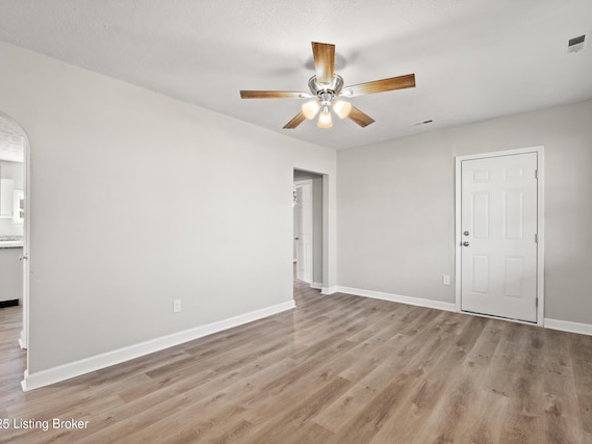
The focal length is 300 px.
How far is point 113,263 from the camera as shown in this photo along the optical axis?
8.96 feet

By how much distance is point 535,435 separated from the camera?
67.5 inches

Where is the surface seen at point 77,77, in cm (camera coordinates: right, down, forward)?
(-180, -119, 254)

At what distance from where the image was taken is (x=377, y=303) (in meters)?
4.60

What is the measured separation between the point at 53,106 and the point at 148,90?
0.80m

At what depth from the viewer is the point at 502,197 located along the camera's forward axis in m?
3.73

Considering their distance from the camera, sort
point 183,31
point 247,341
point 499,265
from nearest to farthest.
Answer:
point 183,31
point 247,341
point 499,265

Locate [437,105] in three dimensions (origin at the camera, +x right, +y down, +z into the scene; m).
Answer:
(1.58, -1.30, 3.32)

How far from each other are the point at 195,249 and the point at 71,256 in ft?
3.57

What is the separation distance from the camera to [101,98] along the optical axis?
2668 millimetres

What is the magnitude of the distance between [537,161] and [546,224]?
0.74 meters

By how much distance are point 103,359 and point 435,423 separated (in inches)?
104

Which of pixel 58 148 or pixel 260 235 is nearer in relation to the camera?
pixel 58 148

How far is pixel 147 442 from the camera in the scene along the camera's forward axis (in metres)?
1.73

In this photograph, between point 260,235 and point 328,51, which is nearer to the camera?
point 328,51

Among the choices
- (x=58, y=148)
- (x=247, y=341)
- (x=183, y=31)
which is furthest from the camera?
(x=247, y=341)

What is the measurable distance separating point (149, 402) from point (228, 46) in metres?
2.59

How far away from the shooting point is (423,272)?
4.38m

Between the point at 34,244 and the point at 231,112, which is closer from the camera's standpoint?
the point at 34,244

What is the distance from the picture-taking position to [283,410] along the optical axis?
2.01m

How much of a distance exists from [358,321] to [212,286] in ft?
5.99

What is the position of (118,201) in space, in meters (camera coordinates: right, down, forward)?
(-1.59, -0.19, 2.76)

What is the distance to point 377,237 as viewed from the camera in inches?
193
